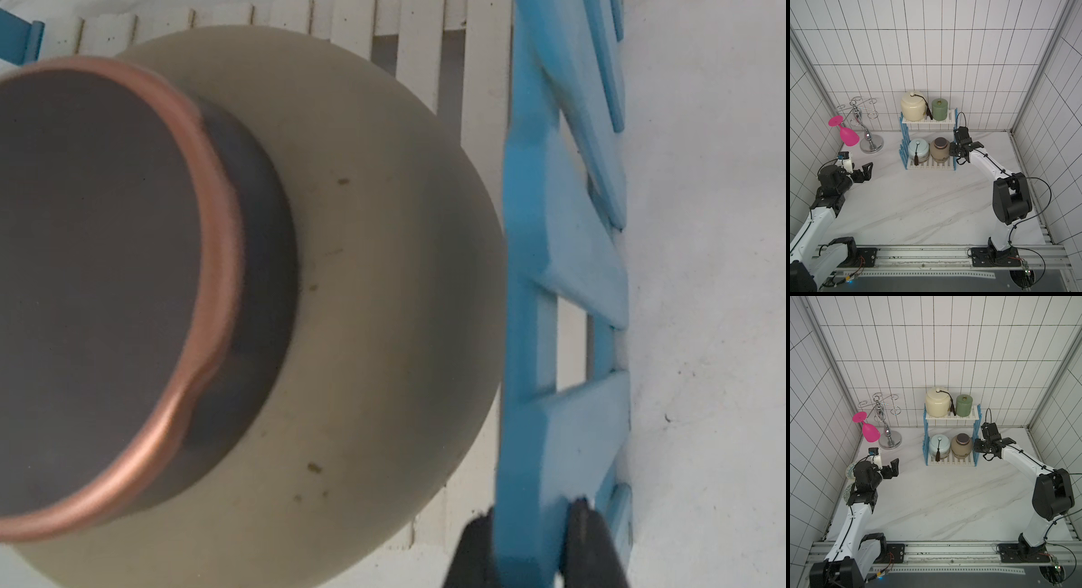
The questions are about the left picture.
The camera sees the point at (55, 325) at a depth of 112 mm.
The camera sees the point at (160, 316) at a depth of 107 mm.
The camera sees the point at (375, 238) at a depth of 124 mm.
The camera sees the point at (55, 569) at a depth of 143 mm.
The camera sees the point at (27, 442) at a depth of 114 mm.
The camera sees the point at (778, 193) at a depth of 206 mm.
